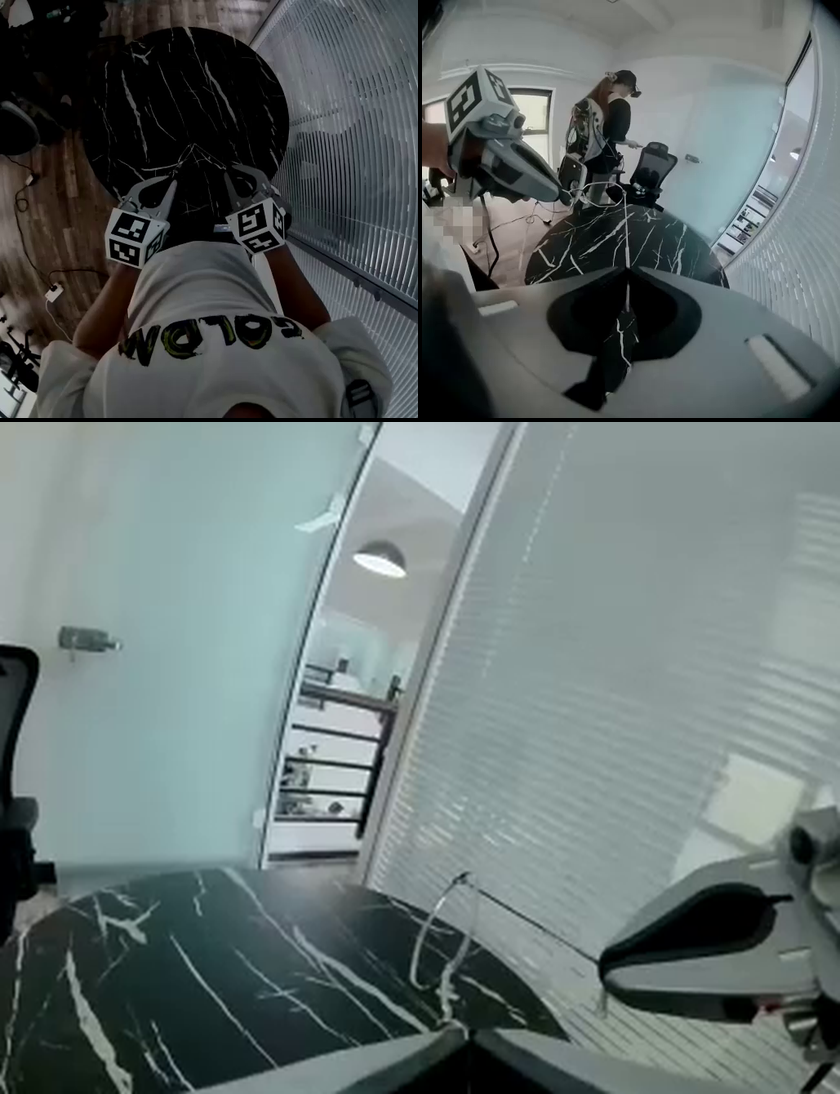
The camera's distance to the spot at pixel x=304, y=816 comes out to 224.4 cm.
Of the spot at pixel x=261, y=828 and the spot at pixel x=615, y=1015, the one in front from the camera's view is the spot at pixel x=615, y=1015.
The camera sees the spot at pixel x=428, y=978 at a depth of 52.4 cm.
